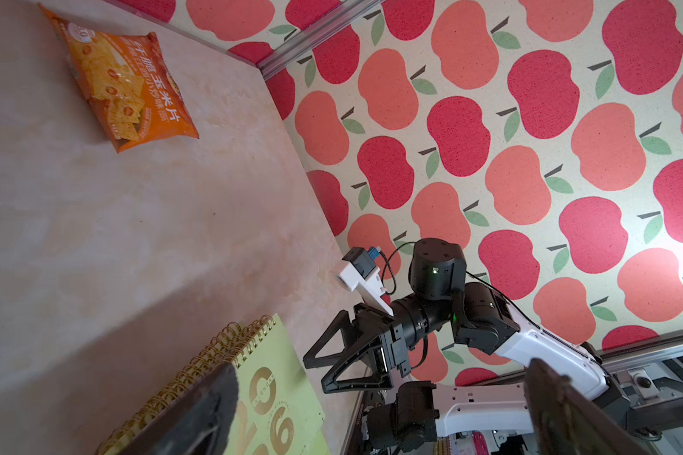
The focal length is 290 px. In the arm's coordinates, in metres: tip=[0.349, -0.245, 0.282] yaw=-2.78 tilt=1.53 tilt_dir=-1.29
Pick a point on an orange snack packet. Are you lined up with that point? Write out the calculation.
Orange snack packet: at (131, 92)
Spot straight below the gripper: below the image
Gap right in the image ≈ -0.158 m
Gap up in the image ≈ 0.278 m
Image right, in the arm's axes = (cos(yaw), sin(yaw)) = (cos(-2.78), sin(-2.78)) = (-0.935, -0.354)
Image up, in the arm's axes = (-sin(yaw), cos(yaw)) = (0.354, -0.935)
Move = gap right × image right + gap up × image up = -0.158 × (-0.935, -0.354) + 0.278 × (0.354, -0.935) = (0.246, -0.204) m
New position = tip + move = (0.349, -0.245) + (0.246, -0.204) = (0.595, -0.449) m
Distance to move = √(0.246² + (-0.204)²) = 0.320 m
Lined up (within 0.02 m)? 0.320 ≥ 0.02, so no
